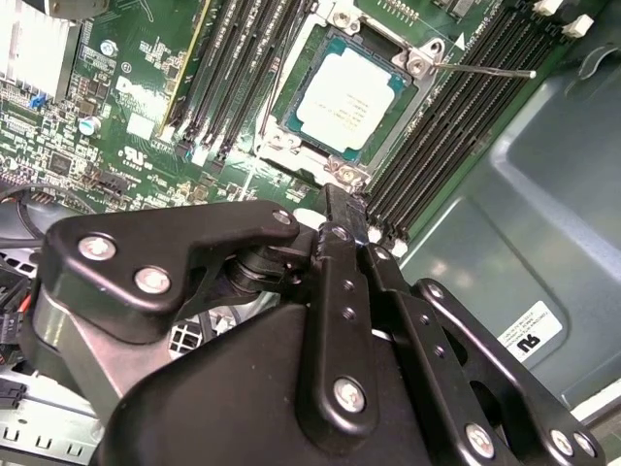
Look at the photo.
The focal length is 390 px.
### So which is further, the point at (566, 212) or the point at (364, 309)?
the point at (566, 212)

### The point at (487, 94) vs the point at (484, 390): how much deeper into the scene is the first in cm?
11.2 cm

### Find the distance between the point at (484, 334) and the camera. [cm]
10.8 cm

### How far does the point at (82, 324) lie from the point of view of this shot in cm?
6.5 cm

### From this vantage point, how far off is the point at (81, 418) in cm?
22.9 cm

### Give the 3D distance separating the point at (82, 324) and the point at (484, 334). [cm]
9.9 cm

### Length of the straight line joining the point at (364, 309) and the point at (81, 418) in cm?
22.6 cm

